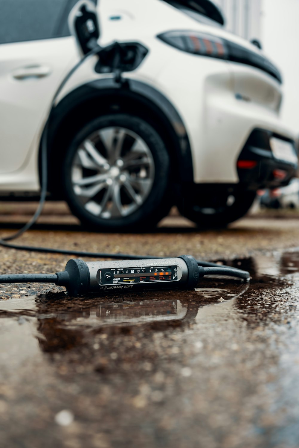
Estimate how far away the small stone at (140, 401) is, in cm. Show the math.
Edge pixels: (132, 401), (147, 401)
True size ≈ 2.5 cm
Size in the image = 147 − 132 = 15 px
Focal length ≈ 510 px
Depth = focal length × true size ÷ size in the image = 510 × 2.5 ÷ 15 = 85.0 cm
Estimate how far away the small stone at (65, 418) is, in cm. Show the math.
Edge pixels: (54, 417), (73, 417)
True size ≈ 3.0 cm
Size in the image = 73 − 54 = 19 px
Depth = focal length × true size ÷ size in the image = 510 × 3.0 ÷ 19 = 80.5 cm
